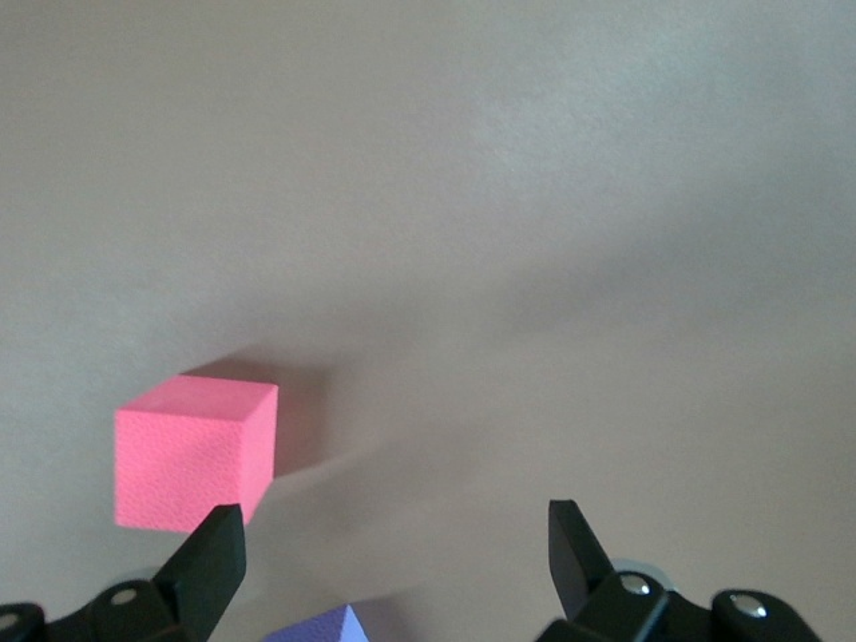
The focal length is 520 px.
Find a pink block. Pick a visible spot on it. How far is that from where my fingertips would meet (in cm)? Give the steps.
Where the fingertips would meet: at (397, 511), depth ≈ 16.4 cm
Pink block: at (194, 440), depth ≈ 24.2 cm
Ahead = object depth − fingertip depth = 24.2 − 16.4 = 7.8 cm
Right of the fingertips ≈ -10.0 cm
Down from the fingertips ≈ -0.5 cm
Distance = √(ahead² + right² + down²) = √(7.8² + (-10.0)² + (-0.5)²) = 12.7 cm
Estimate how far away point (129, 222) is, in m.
0.28
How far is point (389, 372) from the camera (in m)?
0.30
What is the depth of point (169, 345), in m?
0.30
